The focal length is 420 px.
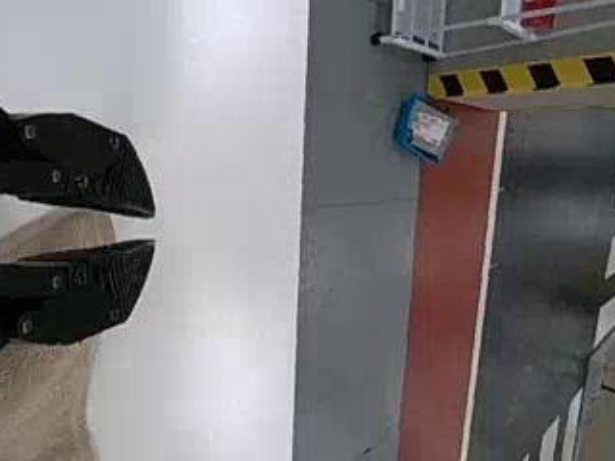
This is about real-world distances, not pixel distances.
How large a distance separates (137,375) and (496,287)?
2977 mm

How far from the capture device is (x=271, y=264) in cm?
39.6

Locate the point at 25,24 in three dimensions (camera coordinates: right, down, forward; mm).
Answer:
(-167, -122, 238)

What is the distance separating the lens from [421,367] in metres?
2.330

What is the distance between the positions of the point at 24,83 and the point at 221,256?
186 millimetres

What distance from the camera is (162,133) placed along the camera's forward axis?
0.305 m

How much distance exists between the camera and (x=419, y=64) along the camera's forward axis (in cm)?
190.3

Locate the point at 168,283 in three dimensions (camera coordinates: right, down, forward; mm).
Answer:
(-110, 42, 325)

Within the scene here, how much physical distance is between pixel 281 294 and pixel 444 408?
2.598m

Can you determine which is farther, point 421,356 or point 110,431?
point 421,356

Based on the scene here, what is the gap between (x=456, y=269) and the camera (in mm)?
2445

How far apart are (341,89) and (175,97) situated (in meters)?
1.348

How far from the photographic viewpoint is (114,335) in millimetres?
302

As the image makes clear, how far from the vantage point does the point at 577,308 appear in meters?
4.612

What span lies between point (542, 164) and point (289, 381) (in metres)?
3.373

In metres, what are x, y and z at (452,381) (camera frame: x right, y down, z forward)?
(0.908, 0.947, 2.636)

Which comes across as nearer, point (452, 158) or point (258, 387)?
point (258, 387)

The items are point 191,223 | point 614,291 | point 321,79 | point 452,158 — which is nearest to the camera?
point 191,223

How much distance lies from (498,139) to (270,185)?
2.588m

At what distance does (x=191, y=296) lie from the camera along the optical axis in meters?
0.341

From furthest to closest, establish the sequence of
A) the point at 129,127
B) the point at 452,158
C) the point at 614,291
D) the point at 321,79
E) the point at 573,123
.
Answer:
the point at 614,291, the point at 573,123, the point at 452,158, the point at 321,79, the point at 129,127

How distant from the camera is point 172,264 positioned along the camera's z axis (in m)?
0.326

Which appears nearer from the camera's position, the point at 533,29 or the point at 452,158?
the point at 533,29
